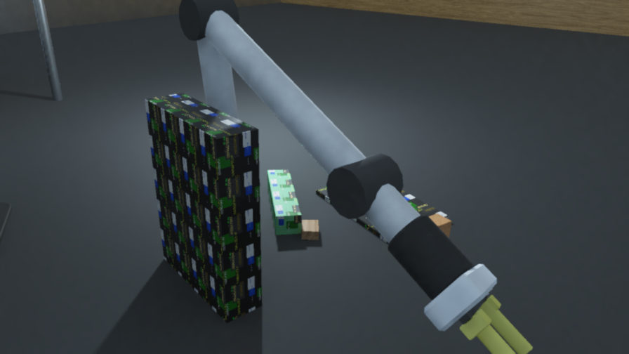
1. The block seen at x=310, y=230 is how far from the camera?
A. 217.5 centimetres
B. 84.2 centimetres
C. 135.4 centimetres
B. 84.2 centimetres
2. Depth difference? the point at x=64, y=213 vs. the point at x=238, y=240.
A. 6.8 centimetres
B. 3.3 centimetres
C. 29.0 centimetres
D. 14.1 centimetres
C. 29.0 centimetres
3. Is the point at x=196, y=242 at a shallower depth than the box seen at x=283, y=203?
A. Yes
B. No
A. Yes
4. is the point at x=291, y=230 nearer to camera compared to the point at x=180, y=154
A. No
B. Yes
A. No
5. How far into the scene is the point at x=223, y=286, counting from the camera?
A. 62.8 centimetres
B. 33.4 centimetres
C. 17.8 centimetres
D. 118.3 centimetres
A. 62.8 centimetres
